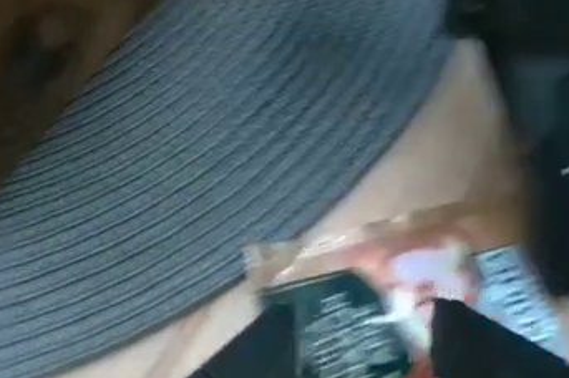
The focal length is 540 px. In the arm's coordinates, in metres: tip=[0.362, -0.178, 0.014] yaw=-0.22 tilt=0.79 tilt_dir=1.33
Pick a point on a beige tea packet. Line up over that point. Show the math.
Beige tea packet: pixel (359, 281)
Where the gripper would land: (350, 338)
Gap right in the image ≈ 0.002 m
Gap up in the image ≈ 0.015 m
Image right, in the arm's axes = (cos(yaw), sin(yaw)) = (cos(-0.22), sin(-0.22)) = (0.976, -0.218)
Image up, in the arm's axes = (-sin(yaw), cos(yaw)) = (0.218, 0.976)
Move = gap right × image right + gap up × image up = 0.002 × (0.976, -0.218) + 0.015 × (0.218, 0.976) = (0.005, 0.014) m
Target = tip + move = (0.362, -0.178) + (0.005, 0.014) = (0.367, -0.164) m
Length of the move = √(0.005² + 0.014²) = 0.015 m
Already lined up (within 0.02 m)? 0.015 < 0.02, so yes
